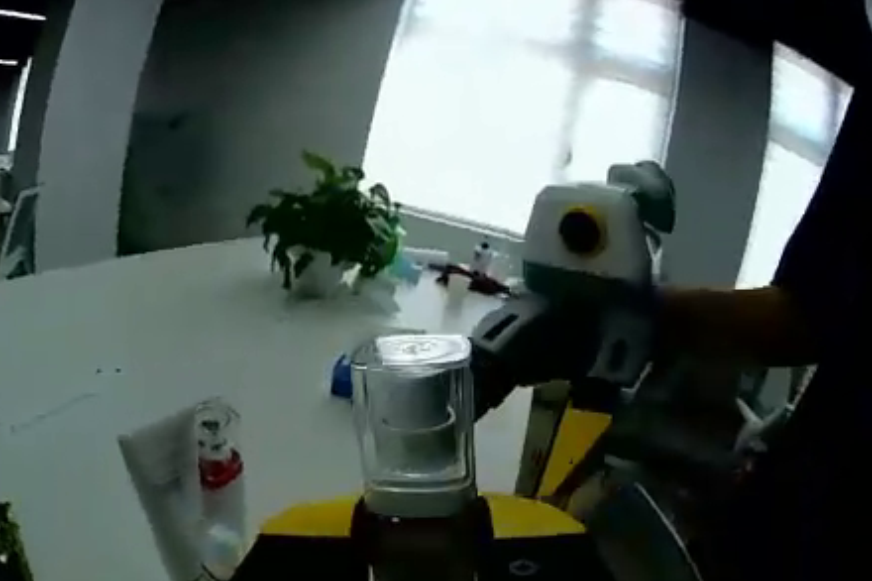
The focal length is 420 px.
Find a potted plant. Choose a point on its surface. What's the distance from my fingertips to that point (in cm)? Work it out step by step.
Where the fingertips would meet: at (414, 467), depth ~ 12.4 cm
Potted plant: at (331, 227), depth ~ 99.8 cm
Forward = object depth - fingertip depth = 99.8 - 12.4 = 87.4 cm
Right of the fingertips ~ -21.9 cm
Down from the fingertips ~ -24.1 cm
Distance = sqrt(forward**2 + right**2 + down**2) = sqrt(87.4**2 + (-21.9)**2 + (-24.1)**2) = 93.3 cm
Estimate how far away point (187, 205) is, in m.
2.96
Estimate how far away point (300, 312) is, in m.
0.95
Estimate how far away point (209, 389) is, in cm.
56.3
